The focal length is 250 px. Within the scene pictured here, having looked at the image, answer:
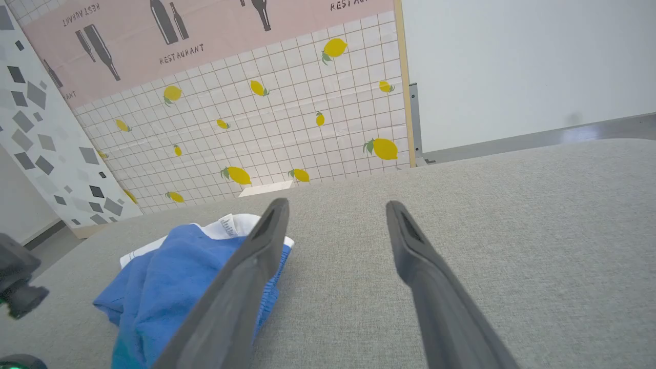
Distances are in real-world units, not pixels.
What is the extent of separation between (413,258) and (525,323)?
0.154m

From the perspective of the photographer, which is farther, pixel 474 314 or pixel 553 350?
pixel 553 350

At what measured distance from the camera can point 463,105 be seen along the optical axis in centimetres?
95.7

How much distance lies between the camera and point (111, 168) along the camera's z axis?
3.568 ft

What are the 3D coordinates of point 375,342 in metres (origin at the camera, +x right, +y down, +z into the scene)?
(0.035, 0.115, 0.182)

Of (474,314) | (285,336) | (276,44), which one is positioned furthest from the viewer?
(276,44)

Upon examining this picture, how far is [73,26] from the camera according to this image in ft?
2.643

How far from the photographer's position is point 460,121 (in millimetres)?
986

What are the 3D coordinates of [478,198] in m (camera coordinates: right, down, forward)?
(0.175, 0.017, 0.289)

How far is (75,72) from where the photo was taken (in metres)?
0.885

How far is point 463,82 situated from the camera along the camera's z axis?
918 millimetres

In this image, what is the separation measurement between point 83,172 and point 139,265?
1252 mm

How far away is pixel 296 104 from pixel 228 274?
2.772ft

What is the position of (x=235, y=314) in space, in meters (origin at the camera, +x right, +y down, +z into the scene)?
(-0.023, 0.032, 0.063)

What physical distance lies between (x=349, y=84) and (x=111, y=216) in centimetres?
131.0

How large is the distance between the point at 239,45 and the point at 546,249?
0.890m

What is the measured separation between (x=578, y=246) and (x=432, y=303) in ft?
0.746

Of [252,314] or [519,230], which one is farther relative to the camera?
[519,230]

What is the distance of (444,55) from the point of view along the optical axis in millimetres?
884

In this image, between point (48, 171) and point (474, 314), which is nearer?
point (474, 314)

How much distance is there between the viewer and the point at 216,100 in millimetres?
886

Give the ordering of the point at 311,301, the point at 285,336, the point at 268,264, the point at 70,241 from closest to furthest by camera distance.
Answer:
the point at 268,264
the point at 285,336
the point at 311,301
the point at 70,241

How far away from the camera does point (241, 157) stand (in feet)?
3.239
